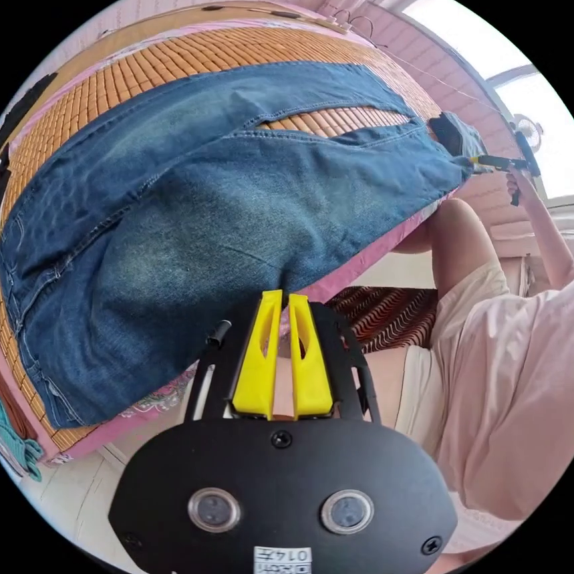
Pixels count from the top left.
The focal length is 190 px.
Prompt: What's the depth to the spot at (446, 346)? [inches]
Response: 10.9

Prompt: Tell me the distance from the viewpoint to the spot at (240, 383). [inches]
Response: 2.6

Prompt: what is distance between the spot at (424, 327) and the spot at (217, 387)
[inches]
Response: 18.6

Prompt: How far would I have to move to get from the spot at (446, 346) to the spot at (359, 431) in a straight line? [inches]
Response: 14.8

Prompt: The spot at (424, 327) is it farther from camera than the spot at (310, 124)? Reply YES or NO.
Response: YES

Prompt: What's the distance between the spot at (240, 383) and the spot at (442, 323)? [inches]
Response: 17.9

